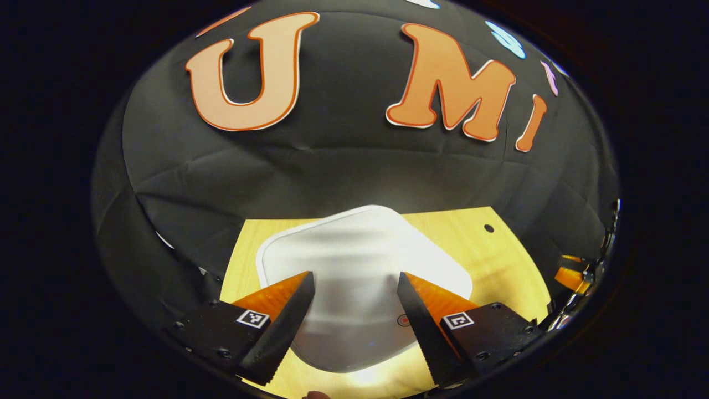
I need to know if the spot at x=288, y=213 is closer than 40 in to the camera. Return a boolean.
true
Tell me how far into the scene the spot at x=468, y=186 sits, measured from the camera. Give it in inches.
22.7 in
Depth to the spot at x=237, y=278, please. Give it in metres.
0.419 m
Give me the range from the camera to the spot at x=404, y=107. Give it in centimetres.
30.6 cm
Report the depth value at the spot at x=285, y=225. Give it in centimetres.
63.1 cm
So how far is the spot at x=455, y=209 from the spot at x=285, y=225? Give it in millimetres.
738 mm
